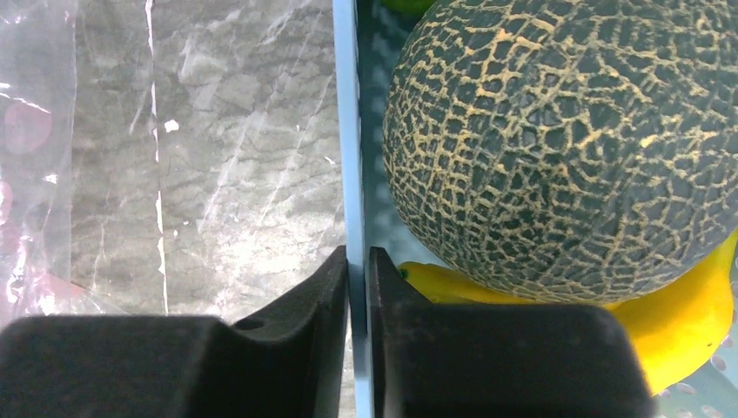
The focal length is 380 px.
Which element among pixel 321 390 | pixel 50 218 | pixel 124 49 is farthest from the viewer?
pixel 50 218

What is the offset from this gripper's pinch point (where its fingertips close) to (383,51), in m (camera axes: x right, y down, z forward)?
(0.009, -0.094, 0.033)

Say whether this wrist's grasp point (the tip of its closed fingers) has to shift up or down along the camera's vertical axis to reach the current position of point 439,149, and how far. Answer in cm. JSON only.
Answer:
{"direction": "up", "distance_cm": 3.4}

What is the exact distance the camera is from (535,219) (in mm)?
93

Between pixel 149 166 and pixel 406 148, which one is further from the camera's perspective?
pixel 149 166

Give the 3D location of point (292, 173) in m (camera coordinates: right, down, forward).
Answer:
(-0.046, -0.019, 0.210)

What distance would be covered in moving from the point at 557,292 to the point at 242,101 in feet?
0.567

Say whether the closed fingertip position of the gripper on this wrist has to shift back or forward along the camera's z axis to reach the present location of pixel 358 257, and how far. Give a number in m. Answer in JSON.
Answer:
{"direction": "back", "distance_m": 0.024}

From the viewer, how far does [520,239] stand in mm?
98

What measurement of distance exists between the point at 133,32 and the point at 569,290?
224mm

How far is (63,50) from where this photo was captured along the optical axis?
18.9cm

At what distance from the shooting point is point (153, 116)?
0.654 ft

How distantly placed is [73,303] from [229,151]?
5.41 inches

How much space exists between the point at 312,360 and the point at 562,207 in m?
0.066

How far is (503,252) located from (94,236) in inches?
8.95

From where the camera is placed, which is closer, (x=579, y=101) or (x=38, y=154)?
(x=579, y=101)

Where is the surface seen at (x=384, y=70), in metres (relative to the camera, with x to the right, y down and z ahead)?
(0.004, -0.067, 0.184)

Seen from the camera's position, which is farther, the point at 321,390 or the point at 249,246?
the point at 249,246

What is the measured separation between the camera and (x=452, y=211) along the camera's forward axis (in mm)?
106

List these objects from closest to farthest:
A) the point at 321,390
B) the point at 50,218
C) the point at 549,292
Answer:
the point at 321,390, the point at 549,292, the point at 50,218

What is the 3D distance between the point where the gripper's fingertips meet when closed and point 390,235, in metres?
0.051

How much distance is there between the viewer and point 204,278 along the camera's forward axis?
225 mm

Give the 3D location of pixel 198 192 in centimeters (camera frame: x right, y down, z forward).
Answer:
(-9.9, -0.8, 21.1)

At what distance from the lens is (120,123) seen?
0.655 feet

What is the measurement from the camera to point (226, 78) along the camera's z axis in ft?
0.642

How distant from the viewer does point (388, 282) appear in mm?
102

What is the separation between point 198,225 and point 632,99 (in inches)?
8.27
